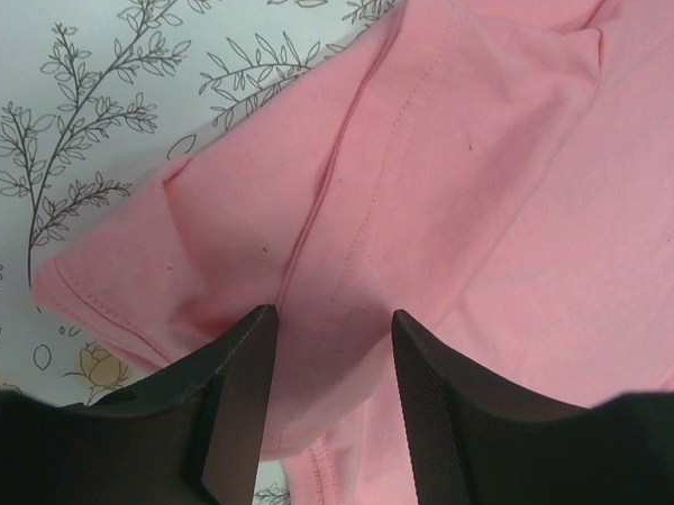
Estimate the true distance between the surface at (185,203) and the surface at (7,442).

10.2 cm

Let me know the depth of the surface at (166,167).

12.6 cm

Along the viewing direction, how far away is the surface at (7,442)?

3.4 cm

